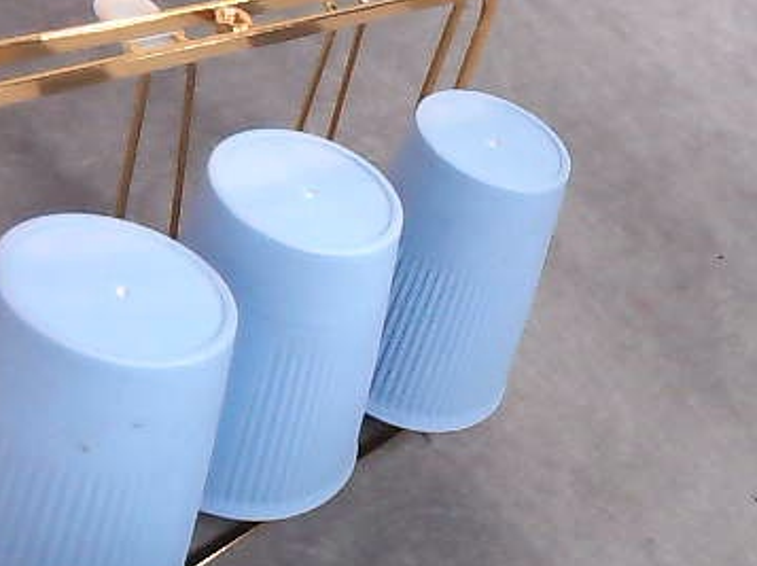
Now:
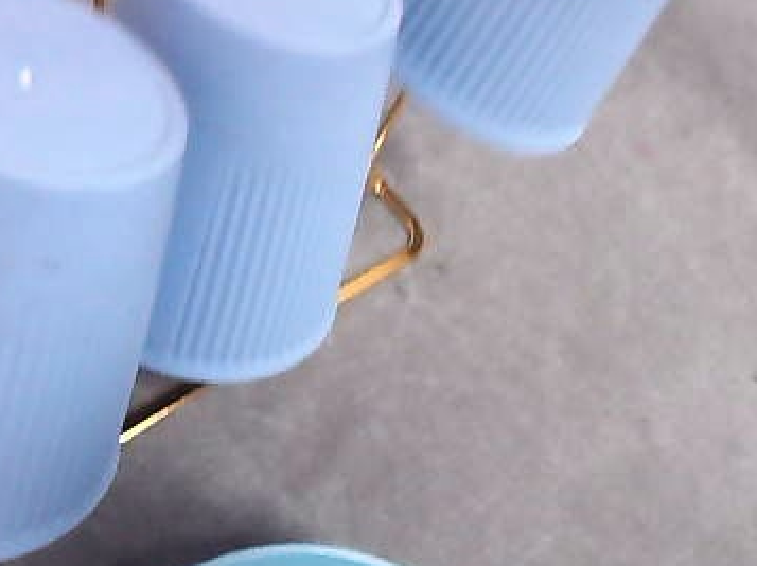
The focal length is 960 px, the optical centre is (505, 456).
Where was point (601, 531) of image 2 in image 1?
out of view
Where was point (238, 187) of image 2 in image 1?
[279, 360]
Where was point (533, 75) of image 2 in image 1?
[515, 258]
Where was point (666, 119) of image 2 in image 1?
[664, 277]
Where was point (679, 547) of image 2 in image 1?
out of view
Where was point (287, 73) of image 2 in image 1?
[313, 274]
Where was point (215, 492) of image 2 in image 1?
out of view
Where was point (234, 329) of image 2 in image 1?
[278, 472]
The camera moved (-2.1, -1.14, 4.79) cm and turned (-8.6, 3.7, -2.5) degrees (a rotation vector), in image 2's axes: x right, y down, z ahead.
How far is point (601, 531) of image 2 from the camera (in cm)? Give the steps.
In image 1: out of view, so can't triangulate
Depth ≈ 37.4 cm
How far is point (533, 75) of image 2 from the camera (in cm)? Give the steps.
In image 1: (515, 258)
Lens distortion: small
Without the rotation = (515, 258) rotated by (8.6, -3.7, 2.5) degrees = (464, 101)
Disparity in x = 464 − 533 = -69 px
Pixels from centre = 464 − 505 = -41 px
Depth = (focal length × move right − pixels from centre × move ahead) / disparity = (960 × (-2.1) − (-41) × 4.79) / (-69) = (-2016 − (-196.39)) / (-69) = -1819.61 / (-69) = 26.4 cm
